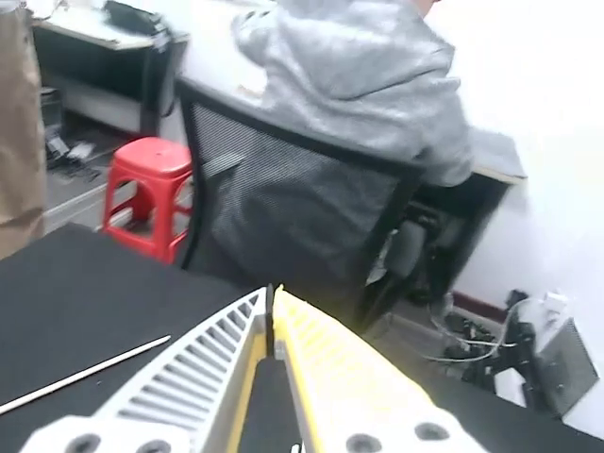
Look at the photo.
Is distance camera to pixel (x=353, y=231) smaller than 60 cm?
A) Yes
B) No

B)

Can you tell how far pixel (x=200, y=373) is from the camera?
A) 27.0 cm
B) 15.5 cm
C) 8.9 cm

C)

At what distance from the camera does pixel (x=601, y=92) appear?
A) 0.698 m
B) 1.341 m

B)

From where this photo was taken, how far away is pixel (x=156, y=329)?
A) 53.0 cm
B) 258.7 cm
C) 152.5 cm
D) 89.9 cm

A)

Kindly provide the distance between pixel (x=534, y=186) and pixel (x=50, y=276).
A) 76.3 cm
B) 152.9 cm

B)

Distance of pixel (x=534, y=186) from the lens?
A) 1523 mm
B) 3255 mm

A)

